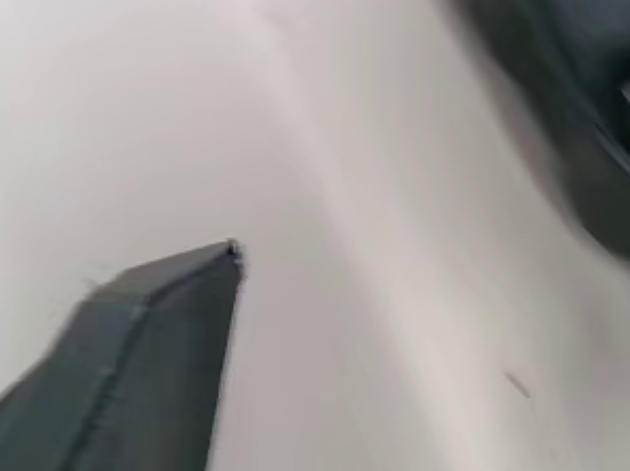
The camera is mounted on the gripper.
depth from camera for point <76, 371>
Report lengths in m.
I'd estimate 0.072 m.

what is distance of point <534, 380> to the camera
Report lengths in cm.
15.0 cm.

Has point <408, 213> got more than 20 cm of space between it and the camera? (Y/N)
N

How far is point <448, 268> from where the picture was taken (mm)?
The camera is 158 mm from point <448, 268>.

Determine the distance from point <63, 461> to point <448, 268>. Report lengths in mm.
approx 103 mm

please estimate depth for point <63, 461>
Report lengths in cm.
Somewhere near 6.5 cm.

